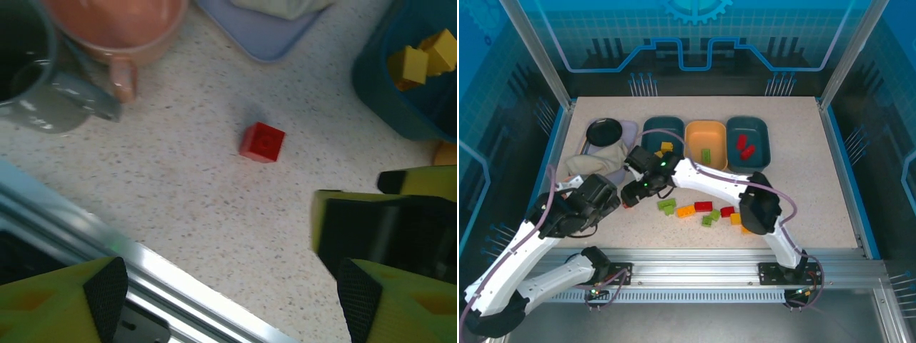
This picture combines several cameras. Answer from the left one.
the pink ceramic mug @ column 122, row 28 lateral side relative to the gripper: left
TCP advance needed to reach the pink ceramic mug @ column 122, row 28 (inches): 9.7
